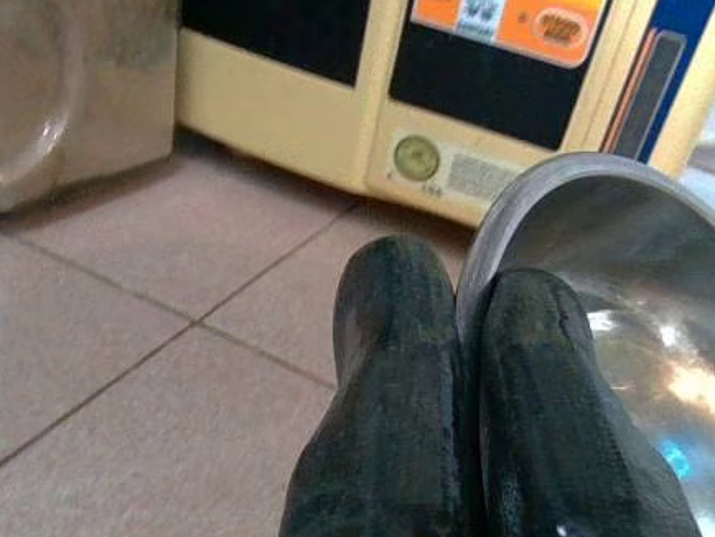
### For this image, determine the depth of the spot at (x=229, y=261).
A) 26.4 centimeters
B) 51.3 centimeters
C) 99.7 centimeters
A

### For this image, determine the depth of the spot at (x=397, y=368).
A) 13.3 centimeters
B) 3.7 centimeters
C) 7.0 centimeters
C

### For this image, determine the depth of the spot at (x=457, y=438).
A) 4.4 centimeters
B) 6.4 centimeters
B

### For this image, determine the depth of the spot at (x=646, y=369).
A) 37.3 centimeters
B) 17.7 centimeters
B

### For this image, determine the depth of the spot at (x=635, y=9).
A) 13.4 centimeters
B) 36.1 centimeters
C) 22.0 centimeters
C

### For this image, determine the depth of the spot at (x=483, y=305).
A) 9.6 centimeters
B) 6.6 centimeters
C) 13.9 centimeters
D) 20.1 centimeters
A

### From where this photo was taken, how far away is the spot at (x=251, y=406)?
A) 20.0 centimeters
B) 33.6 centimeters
A

